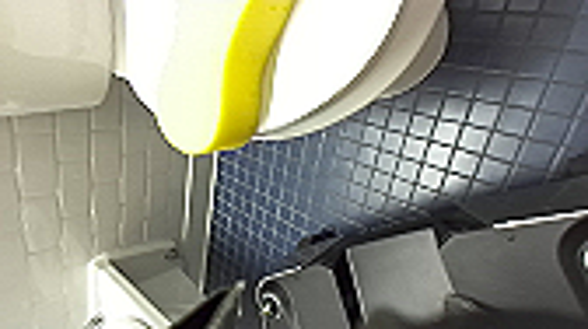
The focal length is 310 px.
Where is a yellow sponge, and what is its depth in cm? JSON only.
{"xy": [215, 92], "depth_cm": 30.9}
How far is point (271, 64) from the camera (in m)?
0.334
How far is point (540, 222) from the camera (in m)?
0.350
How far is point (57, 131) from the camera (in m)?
0.738
